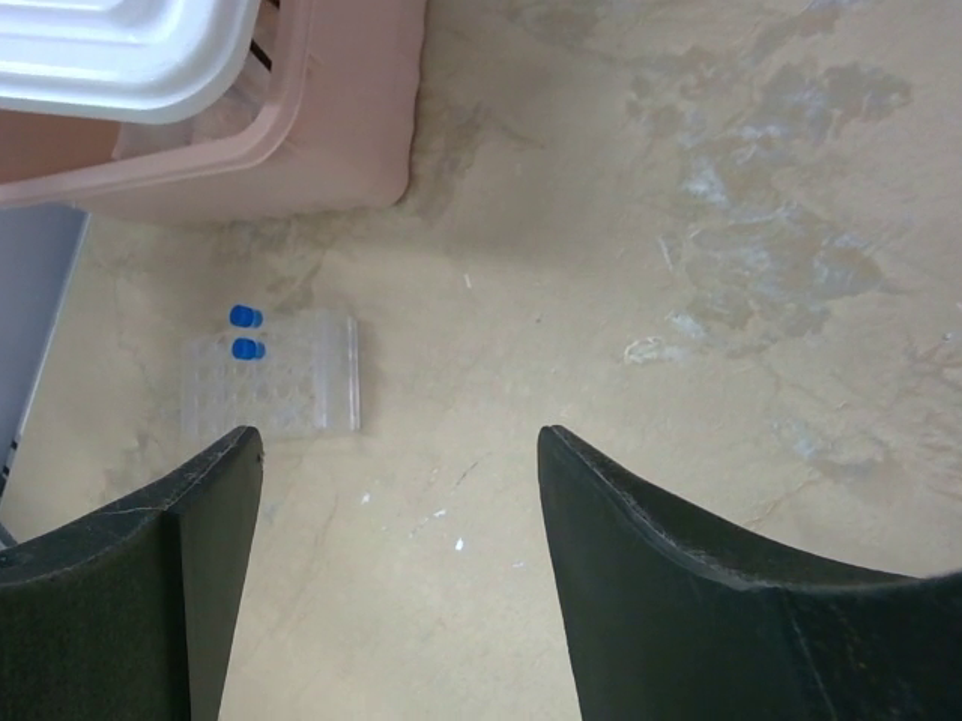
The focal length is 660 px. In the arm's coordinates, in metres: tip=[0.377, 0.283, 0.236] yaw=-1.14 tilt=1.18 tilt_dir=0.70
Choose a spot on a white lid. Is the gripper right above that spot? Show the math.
White lid: at (134, 60)
Going straight down, the gripper lands at: (637, 472)
Gap right in the image ≈ -0.109 m
Gap up in the image ≈ 0.140 m
Image right, in the arm's axes = (cos(yaw), sin(yaw)) = (cos(-1.14), sin(-1.14)) = (0.418, -0.909)
Image up, in the arm's axes = (-sin(yaw), cos(yaw)) = (0.909, 0.418)
Move = gap right · image right + gap up · image up = -0.109 · (0.418, -0.909) + 0.140 · (0.909, 0.418) = (0.082, 0.158) m
New position = tip + move = (0.377, 0.283) + (0.082, 0.158) = (0.459, 0.441) m
Distance to move = √(0.082² + 0.158²) = 0.178 m
Lined up (within 0.02 m)? 0.178 ≥ 0.02, so no
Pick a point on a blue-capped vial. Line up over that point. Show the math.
Blue-capped vial: at (250, 349)
Going straight down, the gripper lands at: (637, 472)
Gap right in the image ≈ -0.188 m
Gap up in the image ≈ 0.072 m
Image right, in the arm's axes = (cos(yaw), sin(yaw)) = (cos(-1.14), sin(-1.14)) = (0.418, -0.909)
Image up, in the arm's axes = (-sin(yaw), cos(yaw)) = (0.909, 0.418)
Move = gap right · image right + gap up · image up = -0.188 · (0.418, -0.909) + 0.072 · (0.909, 0.418) = (-0.013, 0.201) m
New position = tip + move = (0.377, 0.283) + (-0.013, 0.201) = (0.364, 0.484) m
Distance to move = √((-0.013)² + 0.201²) = 0.201 m
Lined up already (within 0.02 m)? 0.201 ≥ 0.02, so no
